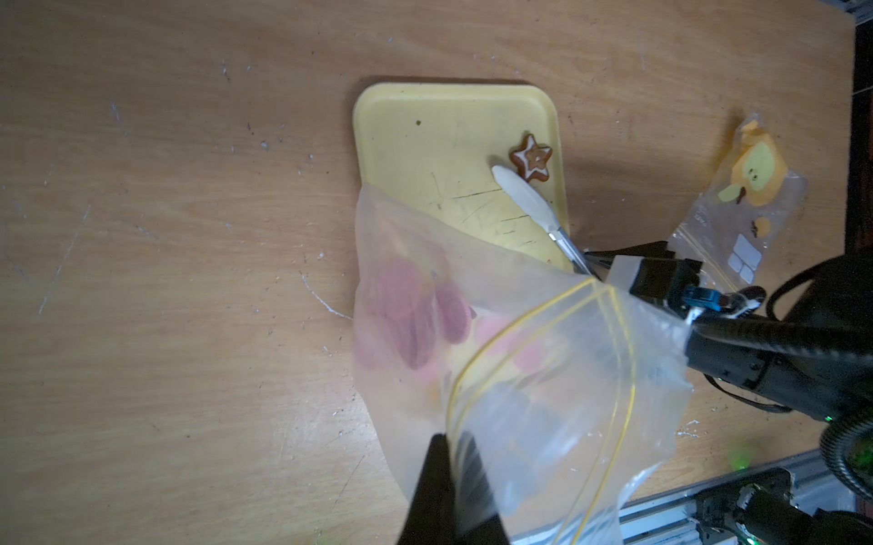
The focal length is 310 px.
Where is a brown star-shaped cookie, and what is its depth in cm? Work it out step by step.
Pixel: (529, 156)
Edges: (516, 148), (548, 171)
Span in the image = √((548 - 516)² + (171 - 148)²) = 39 px
True span ≈ 4.3 cm
Depth = focal length · true span / span in the image = 310 · 4.3 / 39 = 34.2 cm
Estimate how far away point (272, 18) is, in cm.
26.6
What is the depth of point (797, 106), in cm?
50.0
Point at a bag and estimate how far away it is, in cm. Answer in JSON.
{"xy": [725, 233], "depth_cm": 45.5}
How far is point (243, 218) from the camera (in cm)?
26.4
